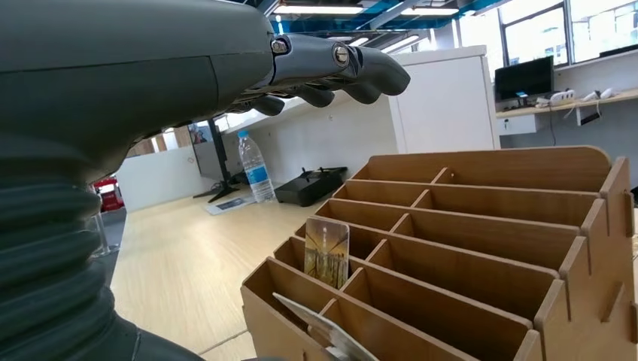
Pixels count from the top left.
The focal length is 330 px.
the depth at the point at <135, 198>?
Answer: Approximately 126.1 centimetres.
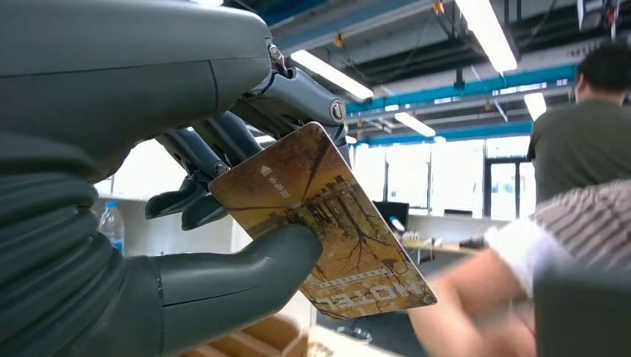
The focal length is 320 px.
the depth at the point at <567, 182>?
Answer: Approximately 99.1 centimetres.
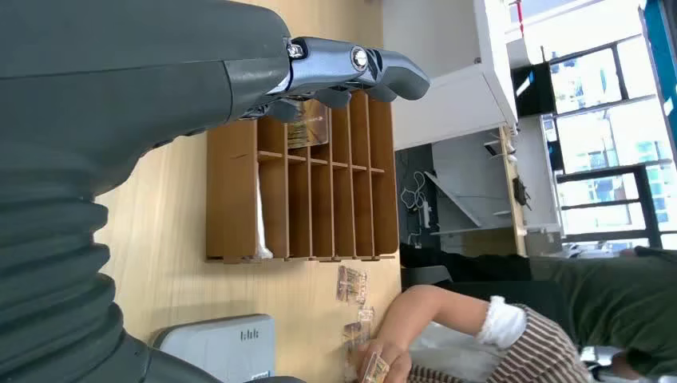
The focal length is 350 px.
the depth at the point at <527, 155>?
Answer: Approximately 234.6 centimetres.
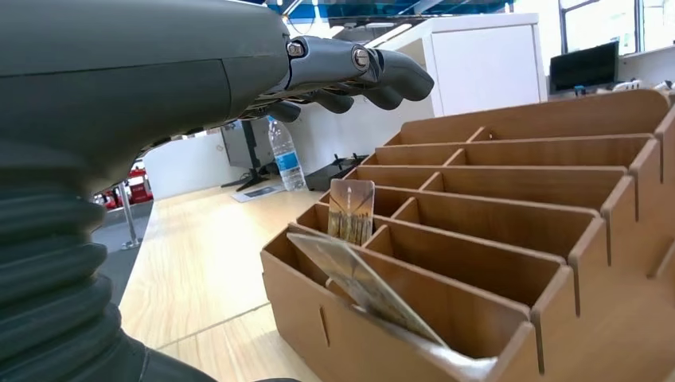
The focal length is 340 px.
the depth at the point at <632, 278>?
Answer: Approximately 13.7 centimetres.
